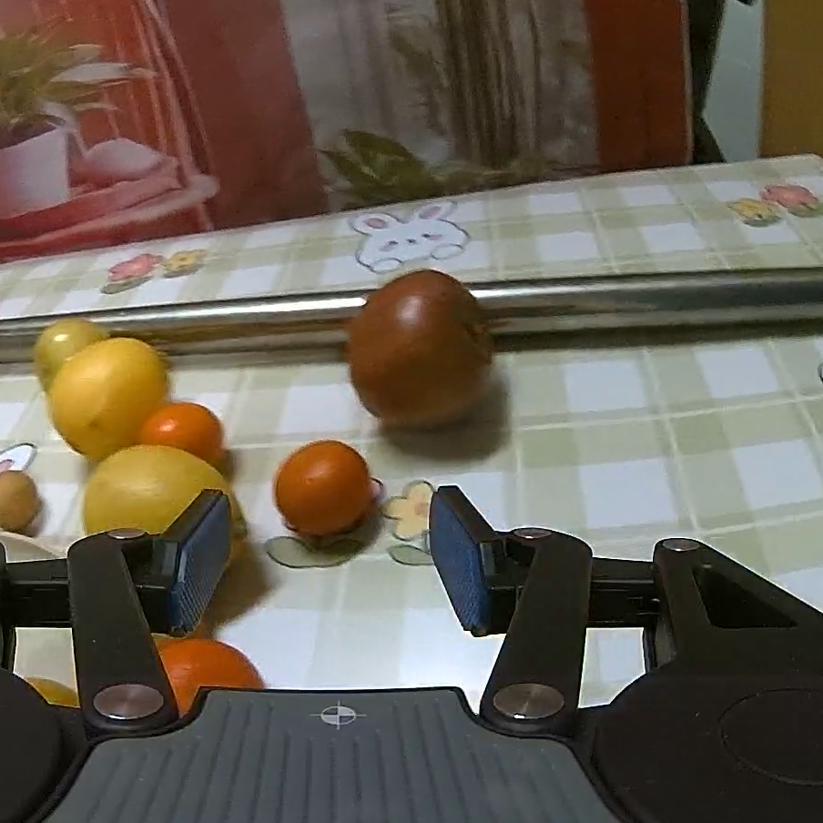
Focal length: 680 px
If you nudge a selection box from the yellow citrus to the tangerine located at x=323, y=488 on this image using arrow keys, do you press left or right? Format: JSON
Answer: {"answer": "right"}
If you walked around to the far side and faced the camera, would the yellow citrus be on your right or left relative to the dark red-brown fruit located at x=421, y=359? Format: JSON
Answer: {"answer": "right"}
